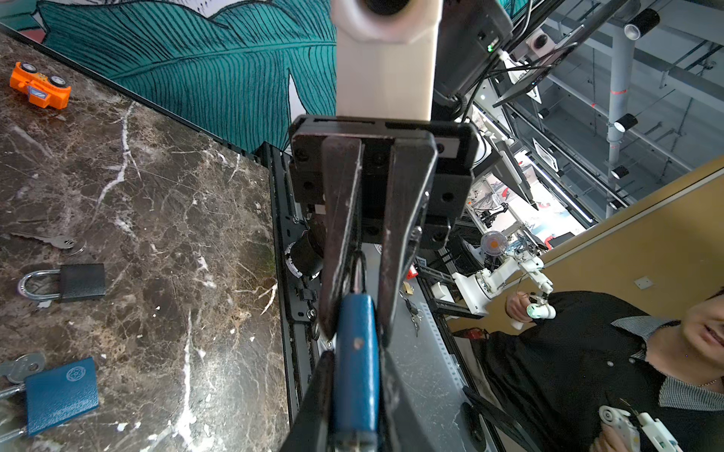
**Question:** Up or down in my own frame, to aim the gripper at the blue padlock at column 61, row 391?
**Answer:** down

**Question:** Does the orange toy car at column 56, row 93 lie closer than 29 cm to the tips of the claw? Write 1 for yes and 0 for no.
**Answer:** 0

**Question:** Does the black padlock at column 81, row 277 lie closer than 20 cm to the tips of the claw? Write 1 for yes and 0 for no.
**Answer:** 0

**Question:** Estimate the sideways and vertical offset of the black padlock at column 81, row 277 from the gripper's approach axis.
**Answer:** 24.5 cm left, then 6.0 cm down

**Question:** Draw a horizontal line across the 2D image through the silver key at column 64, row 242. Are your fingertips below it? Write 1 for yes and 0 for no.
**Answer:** 1

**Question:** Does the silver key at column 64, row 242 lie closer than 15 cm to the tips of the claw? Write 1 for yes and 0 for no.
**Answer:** 0

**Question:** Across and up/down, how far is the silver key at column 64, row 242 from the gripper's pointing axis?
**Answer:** 27.4 cm left, then 4.0 cm down

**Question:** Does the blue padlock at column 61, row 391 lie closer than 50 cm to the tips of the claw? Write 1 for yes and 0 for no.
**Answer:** 1

